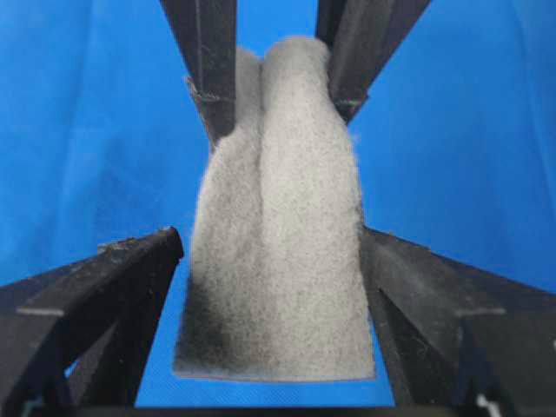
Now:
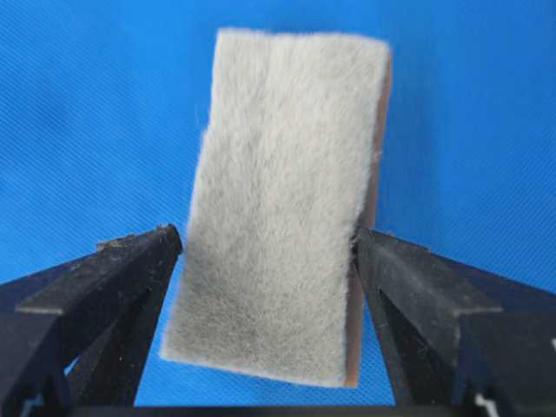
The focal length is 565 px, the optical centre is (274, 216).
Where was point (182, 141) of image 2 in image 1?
hidden
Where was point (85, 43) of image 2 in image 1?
hidden
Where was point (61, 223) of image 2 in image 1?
[177, 303]
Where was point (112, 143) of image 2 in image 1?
hidden
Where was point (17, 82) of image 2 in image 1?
[159, 204]
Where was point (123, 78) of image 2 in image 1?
hidden
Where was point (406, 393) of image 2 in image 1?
on the gripper
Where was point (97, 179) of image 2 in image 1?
hidden
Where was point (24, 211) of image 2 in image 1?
hidden
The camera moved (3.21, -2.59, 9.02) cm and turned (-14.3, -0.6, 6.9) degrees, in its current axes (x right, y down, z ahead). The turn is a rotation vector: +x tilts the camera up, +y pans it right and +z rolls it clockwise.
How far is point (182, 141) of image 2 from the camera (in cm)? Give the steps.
Same point in image 1: hidden, so can't triangulate
Depth by eye ≈ 21.2 cm
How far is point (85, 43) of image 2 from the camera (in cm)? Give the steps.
Same point in image 1: hidden, so can't triangulate
Depth by eye ≈ 21.9 cm
